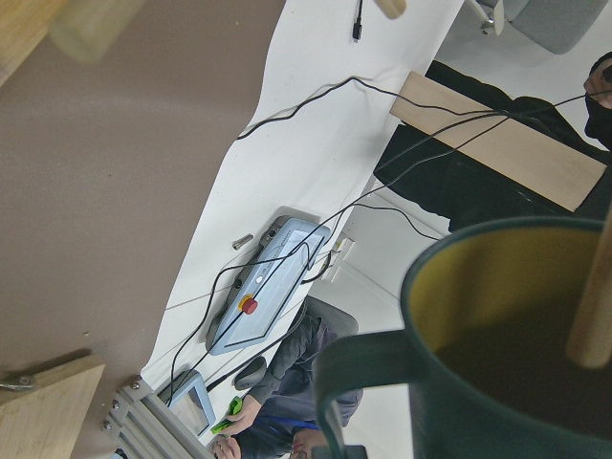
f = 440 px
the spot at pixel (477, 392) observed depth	9.1 centimetres
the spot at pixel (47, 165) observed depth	26.2 centimetres
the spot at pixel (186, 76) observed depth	30.8 centimetres
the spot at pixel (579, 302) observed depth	13.6 centimetres
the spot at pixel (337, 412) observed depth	12.7 centimetres
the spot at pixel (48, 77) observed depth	23.2 centimetres
